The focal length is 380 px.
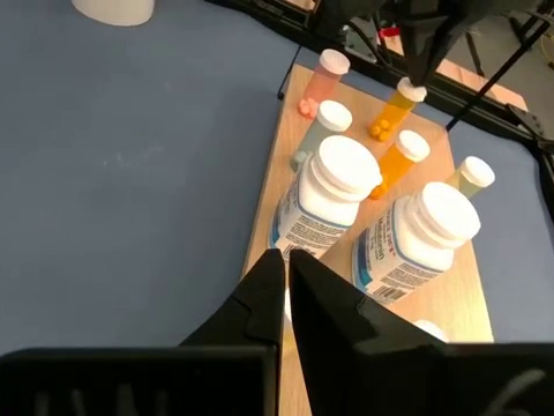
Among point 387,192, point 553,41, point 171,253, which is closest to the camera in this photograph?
point 171,253

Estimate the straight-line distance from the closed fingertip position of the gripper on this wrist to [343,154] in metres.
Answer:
0.12

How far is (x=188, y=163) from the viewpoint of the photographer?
337 mm

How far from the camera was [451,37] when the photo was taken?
0.999 ft

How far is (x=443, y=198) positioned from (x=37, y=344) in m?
0.26

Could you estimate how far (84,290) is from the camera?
24.2cm

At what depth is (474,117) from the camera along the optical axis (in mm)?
567

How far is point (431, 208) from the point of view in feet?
0.72

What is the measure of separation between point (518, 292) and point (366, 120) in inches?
9.21

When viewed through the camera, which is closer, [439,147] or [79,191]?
[79,191]

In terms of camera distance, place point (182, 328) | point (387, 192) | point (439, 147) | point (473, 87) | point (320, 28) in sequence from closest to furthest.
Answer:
1. point (182, 328)
2. point (387, 192)
3. point (439, 147)
4. point (320, 28)
5. point (473, 87)

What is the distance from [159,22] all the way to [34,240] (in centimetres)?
31.9

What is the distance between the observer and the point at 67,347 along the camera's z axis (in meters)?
0.22

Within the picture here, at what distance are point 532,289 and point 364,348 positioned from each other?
0.43 metres

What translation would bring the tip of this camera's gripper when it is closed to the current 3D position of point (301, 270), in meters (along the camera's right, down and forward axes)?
(0.001, -0.003, -0.020)

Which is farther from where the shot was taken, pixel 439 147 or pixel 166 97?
pixel 439 147

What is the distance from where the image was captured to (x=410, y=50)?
1.033ft

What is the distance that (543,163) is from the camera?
556 mm

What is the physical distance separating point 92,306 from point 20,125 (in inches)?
6.73

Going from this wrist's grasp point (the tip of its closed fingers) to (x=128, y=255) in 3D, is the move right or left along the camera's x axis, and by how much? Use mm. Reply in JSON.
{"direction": "left", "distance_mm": 112}

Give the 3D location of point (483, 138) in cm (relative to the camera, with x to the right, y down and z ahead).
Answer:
(29.9, -10.2, 56.0)

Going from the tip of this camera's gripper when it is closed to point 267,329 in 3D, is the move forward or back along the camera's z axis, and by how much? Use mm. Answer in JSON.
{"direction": "back", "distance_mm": 47}

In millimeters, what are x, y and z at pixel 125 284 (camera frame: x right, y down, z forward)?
(-105, 53, 255)

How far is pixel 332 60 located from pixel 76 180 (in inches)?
9.20

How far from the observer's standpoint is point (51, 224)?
0.852 feet

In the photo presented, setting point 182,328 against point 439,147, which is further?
point 439,147

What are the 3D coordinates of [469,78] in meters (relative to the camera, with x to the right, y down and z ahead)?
(0.339, -0.230, 0.678)
